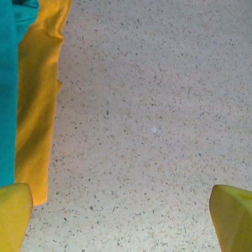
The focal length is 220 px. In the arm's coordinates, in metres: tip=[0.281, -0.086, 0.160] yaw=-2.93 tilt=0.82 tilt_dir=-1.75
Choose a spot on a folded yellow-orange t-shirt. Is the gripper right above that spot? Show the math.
Folded yellow-orange t-shirt: pixel (37, 120)
Where the gripper would land: (65, 183)
Offset right in the image ≈ -0.034 m
Offset up in the image ≈ 0.051 m
Image right, in the arm's axes = (cos(yaw), sin(yaw)) = (cos(-2.93), sin(-2.93)) = (-0.978, -0.210)
Image up, in the arm's axes = (-sin(yaw), cos(yaw)) = (0.210, -0.978)
Move = offset right × image right + offset up × image up = -0.034 × (-0.978, -0.210) + 0.051 × (0.210, -0.978) = (0.044, -0.043) m
Goal = tip + move = (0.281, -0.086) + (0.044, -0.043) = (0.325, -0.129) m
Length of the move = √(0.044² + (-0.043)²) = 0.062 m
Lined up (within 0.02 m)? 0.062 ≥ 0.02, so no
